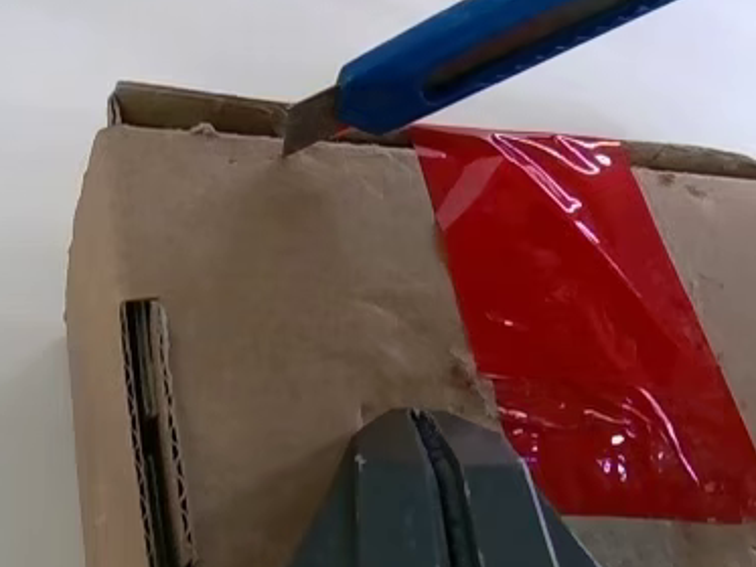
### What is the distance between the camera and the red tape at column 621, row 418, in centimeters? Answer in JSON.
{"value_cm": 11.8}

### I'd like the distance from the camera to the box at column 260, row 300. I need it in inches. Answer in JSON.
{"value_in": 4.1}

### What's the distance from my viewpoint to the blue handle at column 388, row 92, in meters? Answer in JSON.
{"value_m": 0.102}

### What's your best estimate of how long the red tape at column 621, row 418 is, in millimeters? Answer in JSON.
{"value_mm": 66}

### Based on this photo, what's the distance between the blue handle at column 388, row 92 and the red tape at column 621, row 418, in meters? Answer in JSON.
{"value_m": 0.058}

